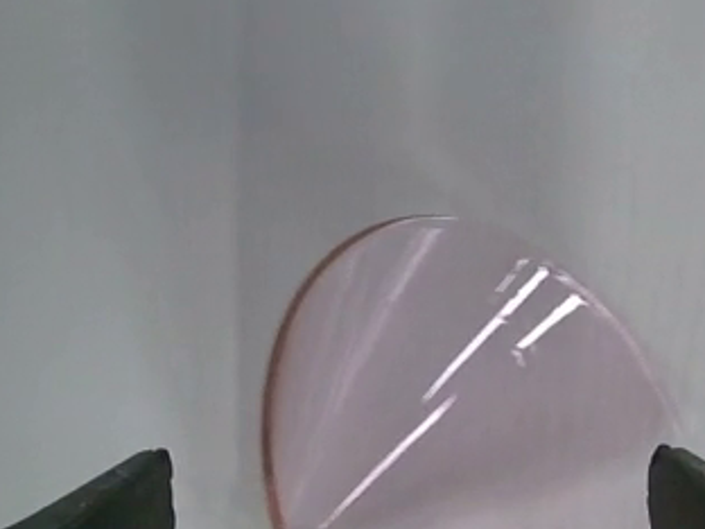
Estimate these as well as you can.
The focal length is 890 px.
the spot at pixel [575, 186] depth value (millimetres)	199
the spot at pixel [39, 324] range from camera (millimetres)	247
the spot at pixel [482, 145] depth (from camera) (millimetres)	203
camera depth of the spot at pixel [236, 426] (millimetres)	237
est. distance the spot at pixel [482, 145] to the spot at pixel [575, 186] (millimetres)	23
